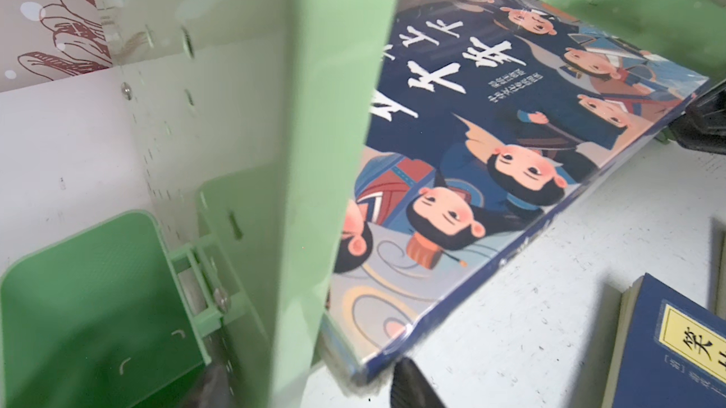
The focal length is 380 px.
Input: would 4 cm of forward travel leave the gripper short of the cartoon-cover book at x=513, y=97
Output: yes
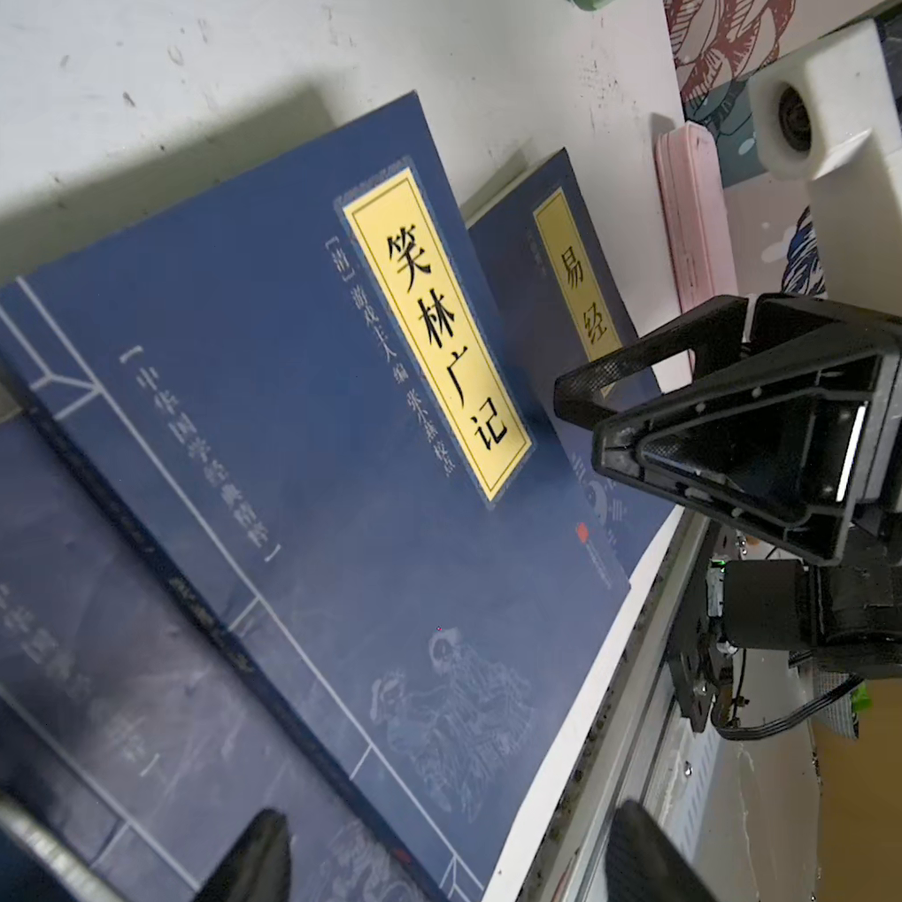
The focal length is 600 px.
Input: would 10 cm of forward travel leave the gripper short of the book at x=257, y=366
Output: no
